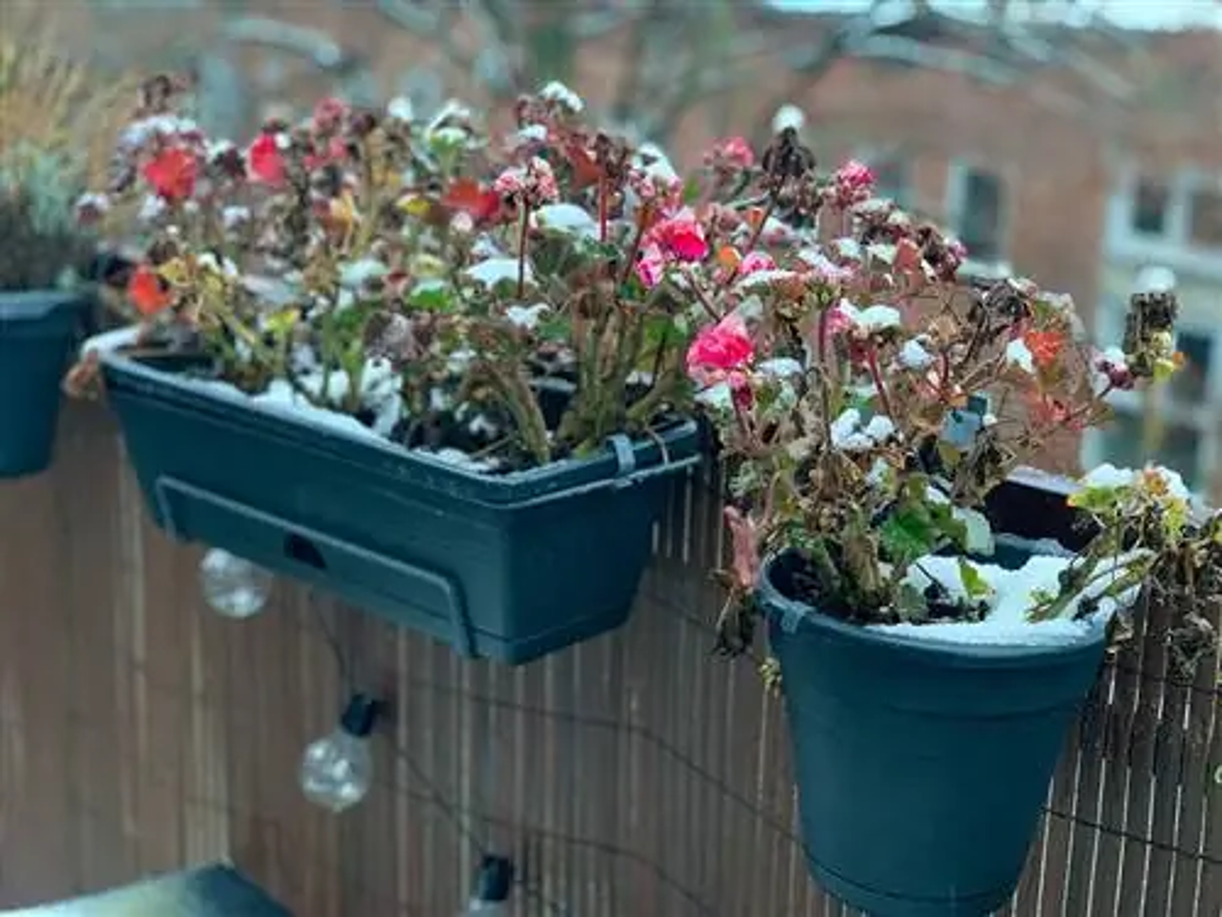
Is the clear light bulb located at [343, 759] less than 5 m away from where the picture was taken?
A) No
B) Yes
B) Yes
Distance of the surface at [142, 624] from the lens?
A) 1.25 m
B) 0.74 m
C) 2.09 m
C) 2.09 m
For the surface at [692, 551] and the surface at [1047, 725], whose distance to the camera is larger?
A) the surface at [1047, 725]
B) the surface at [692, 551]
B) the surface at [692, 551]
